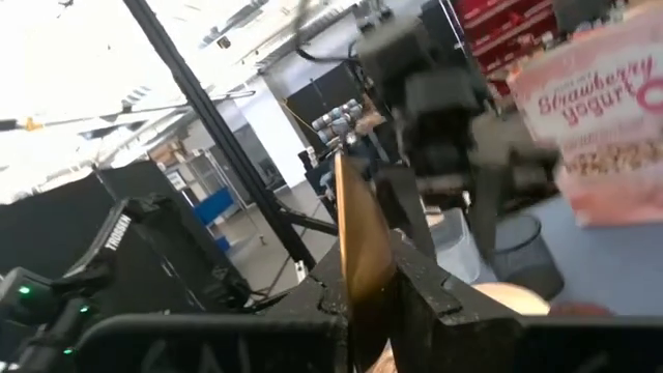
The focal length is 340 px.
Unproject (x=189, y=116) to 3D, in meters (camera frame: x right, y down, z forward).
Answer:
(-2.002, -1.014, 4.654)

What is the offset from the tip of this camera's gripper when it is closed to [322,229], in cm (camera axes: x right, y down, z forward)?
(-3.2, 7.2, 64.5)

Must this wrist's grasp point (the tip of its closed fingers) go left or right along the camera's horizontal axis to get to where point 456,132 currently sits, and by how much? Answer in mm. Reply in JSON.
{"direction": "right", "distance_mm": 86}

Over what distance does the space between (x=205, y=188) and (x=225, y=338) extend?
489.4cm

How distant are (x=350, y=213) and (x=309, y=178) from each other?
288.2 cm

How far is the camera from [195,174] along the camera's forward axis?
457.6 centimetres

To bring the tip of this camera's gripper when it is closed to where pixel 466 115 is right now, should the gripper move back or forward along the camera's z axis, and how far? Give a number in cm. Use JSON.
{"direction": "forward", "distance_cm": 13.4}

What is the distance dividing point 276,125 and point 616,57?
15.963ft

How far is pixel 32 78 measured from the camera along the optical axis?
9.912 ft

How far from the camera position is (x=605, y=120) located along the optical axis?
438 mm

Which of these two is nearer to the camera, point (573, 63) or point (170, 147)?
point (573, 63)

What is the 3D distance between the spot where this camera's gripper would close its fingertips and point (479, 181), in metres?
0.177

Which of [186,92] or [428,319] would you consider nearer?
[428,319]

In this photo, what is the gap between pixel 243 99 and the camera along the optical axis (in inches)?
194.21

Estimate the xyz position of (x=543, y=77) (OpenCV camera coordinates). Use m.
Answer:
(0.286, -0.151, 0.448)

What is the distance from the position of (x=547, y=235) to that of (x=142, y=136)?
16.119ft

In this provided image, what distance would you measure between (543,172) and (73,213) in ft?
8.705

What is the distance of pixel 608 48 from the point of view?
1.297 ft

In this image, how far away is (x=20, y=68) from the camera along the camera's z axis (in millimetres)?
2893

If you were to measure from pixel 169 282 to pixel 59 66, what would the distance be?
2362 millimetres

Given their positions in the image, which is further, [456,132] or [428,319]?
[456,132]

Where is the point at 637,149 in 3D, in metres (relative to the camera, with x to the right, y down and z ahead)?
(0.403, -0.052, 0.436)

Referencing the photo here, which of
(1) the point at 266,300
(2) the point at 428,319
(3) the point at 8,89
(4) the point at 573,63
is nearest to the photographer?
(2) the point at 428,319

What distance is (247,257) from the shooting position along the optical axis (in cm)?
459.1

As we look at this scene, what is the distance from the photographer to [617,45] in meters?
0.389

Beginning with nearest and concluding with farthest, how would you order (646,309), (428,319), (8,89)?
1. (428,319)
2. (646,309)
3. (8,89)

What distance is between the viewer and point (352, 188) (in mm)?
84
